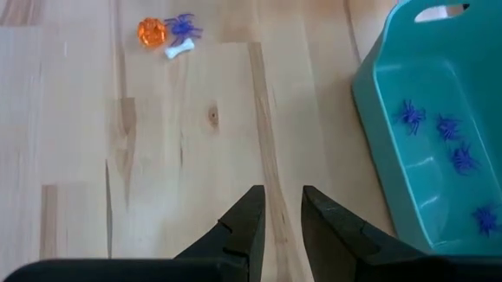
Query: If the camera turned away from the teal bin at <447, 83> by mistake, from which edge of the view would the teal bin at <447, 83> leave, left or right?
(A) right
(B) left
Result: A
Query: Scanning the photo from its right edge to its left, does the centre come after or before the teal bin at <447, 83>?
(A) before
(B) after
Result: B
